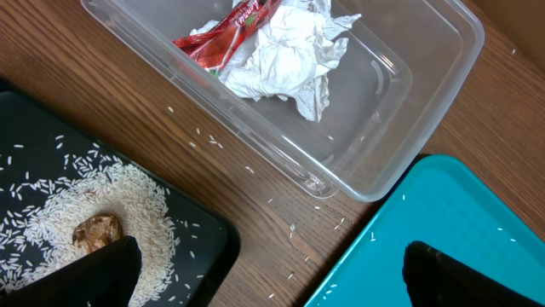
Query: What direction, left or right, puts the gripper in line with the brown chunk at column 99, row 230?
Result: Hmm, left.
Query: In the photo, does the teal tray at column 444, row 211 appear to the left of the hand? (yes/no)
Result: no
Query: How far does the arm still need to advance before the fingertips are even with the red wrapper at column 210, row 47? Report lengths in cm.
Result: It's 19.5 cm.
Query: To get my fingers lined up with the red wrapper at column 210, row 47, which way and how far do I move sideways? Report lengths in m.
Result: From here, 0.056 m left.
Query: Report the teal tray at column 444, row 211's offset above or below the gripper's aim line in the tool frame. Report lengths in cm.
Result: For the arm to point straight at the teal tray at column 444, row 211, its up/down shift in gripper coordinates is 12.6 cm down.
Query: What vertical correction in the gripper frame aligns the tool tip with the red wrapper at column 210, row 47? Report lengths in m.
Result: It's 0.049 m up.
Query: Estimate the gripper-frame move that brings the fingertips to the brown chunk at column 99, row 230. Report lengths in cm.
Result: Shift 14.9 cm left, 9.0 cm down and 11.1 cm forward.
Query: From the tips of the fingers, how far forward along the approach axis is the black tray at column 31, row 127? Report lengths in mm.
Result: The black tray at column 31, row 127 is 163 mm ahead.
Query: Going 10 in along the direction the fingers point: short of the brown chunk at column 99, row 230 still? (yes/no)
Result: no
